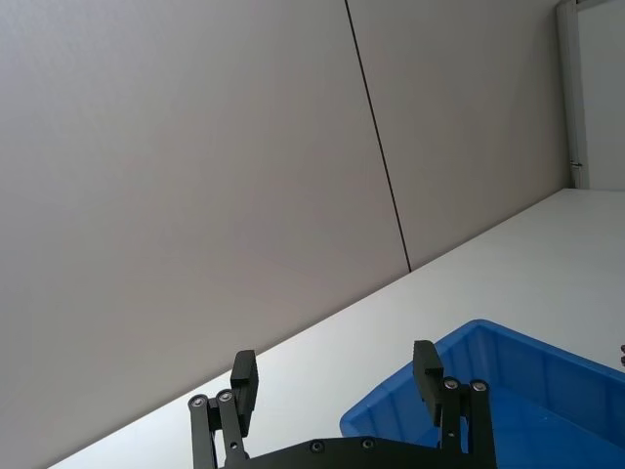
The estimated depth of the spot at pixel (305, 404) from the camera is 43 cm.
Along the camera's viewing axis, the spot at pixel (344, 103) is 56 cm out.
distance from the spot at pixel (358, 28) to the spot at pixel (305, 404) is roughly 50 cm
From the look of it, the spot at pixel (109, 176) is 43 cm from the camera.
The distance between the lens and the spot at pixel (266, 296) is 54 cm.
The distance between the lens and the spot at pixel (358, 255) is 61 cm.
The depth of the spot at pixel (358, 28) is 55 cm.
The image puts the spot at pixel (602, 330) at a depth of 41 cm.
